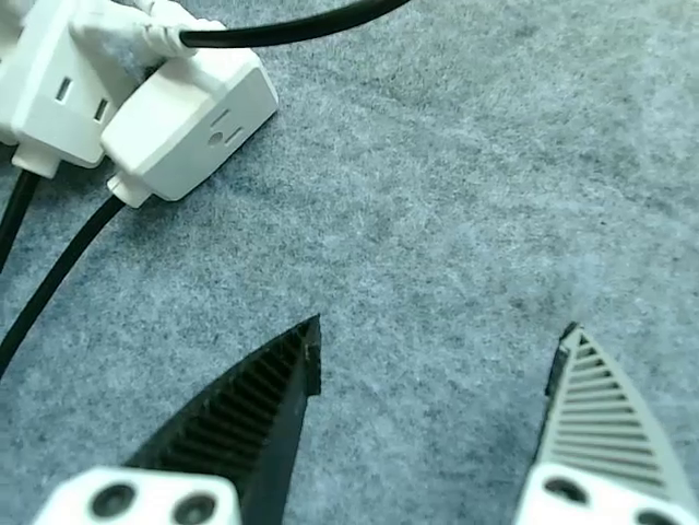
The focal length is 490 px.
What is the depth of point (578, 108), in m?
0.15
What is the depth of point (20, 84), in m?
0.14
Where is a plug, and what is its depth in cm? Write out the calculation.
Position in the image: (194, 112)
Edges: (112, 192), (254, 54)
Size in pixels = √((254 − 112)² + (192 − 54)²) = 198 px
Real size ≈ 5.6 cm
Depth = focal length × real size / size in pixels = 490 × 5.6 / 198 = 13.9 cm
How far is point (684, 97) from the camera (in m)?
0.15
